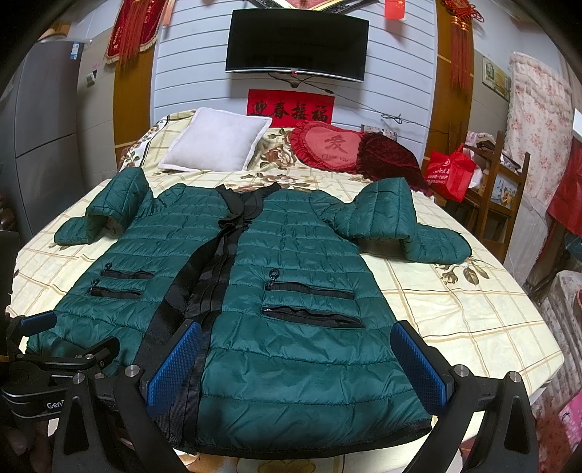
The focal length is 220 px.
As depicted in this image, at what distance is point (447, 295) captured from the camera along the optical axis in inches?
12.33

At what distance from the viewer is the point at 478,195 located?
2.891ft

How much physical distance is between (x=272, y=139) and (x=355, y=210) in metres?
0.89

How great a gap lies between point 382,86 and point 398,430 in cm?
148.2

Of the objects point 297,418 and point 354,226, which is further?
point 354,226

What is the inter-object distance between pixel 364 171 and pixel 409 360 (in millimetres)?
1149

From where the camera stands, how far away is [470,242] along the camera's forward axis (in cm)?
51.5

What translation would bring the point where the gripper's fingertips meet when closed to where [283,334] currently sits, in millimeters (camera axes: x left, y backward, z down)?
(10, -80, 37)

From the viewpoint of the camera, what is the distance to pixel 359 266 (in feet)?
1.07

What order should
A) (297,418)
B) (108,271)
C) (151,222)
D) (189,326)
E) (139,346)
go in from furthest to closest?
(151,222) > (108,271) > (139,346) > (297,418) > (189,326)

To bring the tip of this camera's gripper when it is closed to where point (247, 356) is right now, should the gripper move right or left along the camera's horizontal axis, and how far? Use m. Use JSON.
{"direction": "left", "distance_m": 0.041}

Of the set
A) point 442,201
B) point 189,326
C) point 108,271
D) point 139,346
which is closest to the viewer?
point 189,326

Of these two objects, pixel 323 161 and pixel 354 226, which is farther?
pixel 323 161

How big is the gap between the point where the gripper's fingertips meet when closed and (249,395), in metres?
0.08

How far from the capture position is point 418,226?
0.45m

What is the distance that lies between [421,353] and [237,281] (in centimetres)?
22.8

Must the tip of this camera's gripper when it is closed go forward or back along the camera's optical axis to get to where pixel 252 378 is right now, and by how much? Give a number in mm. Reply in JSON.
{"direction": "forward", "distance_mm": 34}

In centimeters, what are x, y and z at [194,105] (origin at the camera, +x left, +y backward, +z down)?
(58.1, -100.4, -89.3)

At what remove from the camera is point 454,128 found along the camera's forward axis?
1000 millimetres

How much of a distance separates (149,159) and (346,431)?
3.992 feet

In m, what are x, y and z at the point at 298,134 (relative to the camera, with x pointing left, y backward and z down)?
(-0.029, -1.102, -0.673)

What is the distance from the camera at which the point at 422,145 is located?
115.0 centimetres

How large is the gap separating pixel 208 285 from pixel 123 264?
16.0 centimetres

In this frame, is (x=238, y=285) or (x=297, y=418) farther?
(x=238, y=285)

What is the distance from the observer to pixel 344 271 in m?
0.32

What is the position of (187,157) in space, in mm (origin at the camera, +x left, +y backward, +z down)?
(448, -810, -422)

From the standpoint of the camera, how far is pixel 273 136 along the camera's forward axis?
108.5cm
